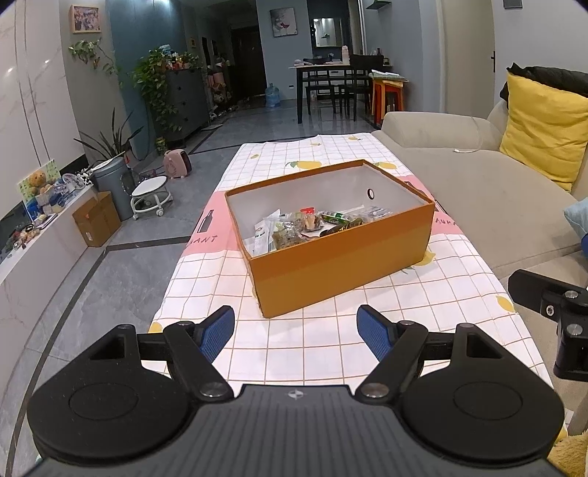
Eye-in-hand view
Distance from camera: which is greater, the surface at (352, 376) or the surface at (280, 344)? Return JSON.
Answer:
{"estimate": "surface at (280, 344)"}
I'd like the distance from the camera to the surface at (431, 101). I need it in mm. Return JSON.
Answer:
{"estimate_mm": 2145}
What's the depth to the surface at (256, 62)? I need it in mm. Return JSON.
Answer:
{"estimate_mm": 4821}
